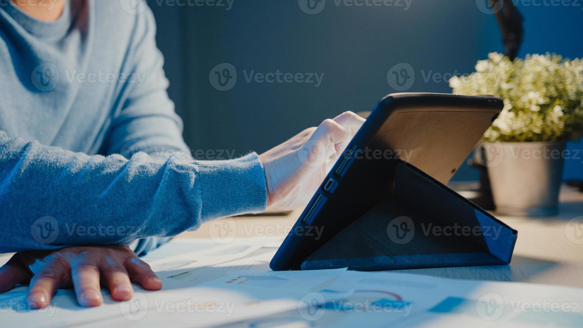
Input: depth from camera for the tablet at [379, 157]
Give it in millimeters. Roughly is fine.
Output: I'd estimate 495mm.
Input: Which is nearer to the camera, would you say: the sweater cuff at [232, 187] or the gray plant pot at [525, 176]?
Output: Looks like the sweater cuff.
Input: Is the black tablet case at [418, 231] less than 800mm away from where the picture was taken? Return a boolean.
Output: True
